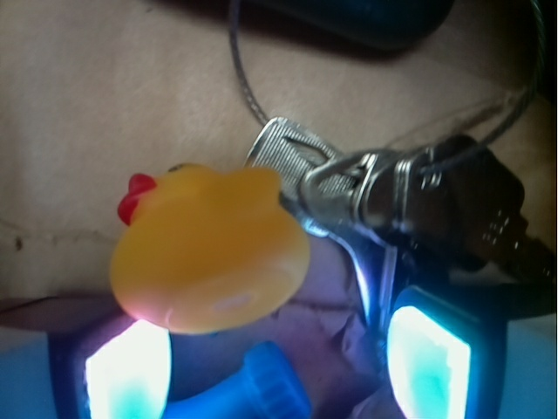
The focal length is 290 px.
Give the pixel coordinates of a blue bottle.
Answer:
[261,384]

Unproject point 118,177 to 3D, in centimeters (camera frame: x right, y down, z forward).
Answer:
(-3.3, -0.8, 6.4)

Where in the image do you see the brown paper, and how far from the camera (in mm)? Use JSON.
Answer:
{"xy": [105, 105], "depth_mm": 63}

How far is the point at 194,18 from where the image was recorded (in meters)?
0.062

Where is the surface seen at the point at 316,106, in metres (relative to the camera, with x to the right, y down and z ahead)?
(0.012, -0.025, 0.066)

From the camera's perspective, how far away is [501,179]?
6.2 centimetres

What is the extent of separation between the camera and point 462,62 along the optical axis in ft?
0.217

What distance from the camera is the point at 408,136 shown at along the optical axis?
67mm

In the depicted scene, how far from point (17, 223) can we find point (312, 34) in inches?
3.20

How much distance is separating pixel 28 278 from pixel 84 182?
1.08 inches

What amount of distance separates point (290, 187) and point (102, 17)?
58mm

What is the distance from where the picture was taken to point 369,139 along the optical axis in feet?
0.221

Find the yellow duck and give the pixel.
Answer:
(210, 253)

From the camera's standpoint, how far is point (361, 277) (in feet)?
0.219

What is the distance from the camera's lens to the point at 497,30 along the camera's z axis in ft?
0.215

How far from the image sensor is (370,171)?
63mm
